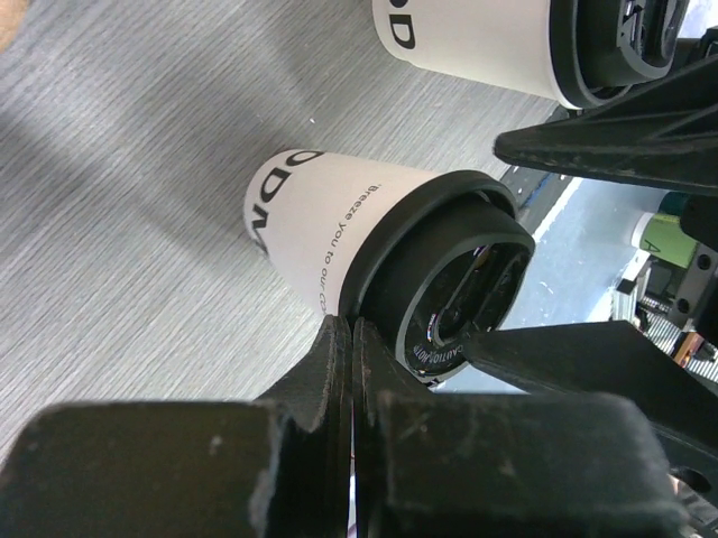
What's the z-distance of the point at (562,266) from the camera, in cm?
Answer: 57.2 cm.
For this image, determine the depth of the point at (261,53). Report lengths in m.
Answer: 0.204 m.
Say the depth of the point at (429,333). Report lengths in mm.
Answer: 158 mm.
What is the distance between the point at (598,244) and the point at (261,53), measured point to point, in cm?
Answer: 59.4 cm.
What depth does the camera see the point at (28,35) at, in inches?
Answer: 5.8 in.
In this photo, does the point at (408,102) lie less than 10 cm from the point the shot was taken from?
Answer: No.
